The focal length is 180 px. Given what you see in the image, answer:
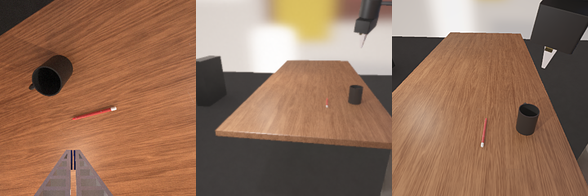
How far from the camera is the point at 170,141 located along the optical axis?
518 millimetres

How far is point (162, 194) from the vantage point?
0.616 metres

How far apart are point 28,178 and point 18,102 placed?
355mm

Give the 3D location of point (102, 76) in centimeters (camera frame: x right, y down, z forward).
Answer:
(1.0, -5.3, 45.6)

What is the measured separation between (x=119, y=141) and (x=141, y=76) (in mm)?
204

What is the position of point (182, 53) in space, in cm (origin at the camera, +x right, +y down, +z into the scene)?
(17.4, -9.3, 41.1)

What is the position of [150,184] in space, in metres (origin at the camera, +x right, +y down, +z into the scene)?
(0.162, 0.273, 0.604)

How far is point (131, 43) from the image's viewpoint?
1.355 ft

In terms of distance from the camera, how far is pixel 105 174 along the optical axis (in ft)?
2.016

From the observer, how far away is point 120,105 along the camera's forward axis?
0.487 m

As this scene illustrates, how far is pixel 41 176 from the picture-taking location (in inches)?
26.63

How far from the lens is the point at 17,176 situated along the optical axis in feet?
2.299

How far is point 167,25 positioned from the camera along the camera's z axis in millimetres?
389

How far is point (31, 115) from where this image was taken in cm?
54.5
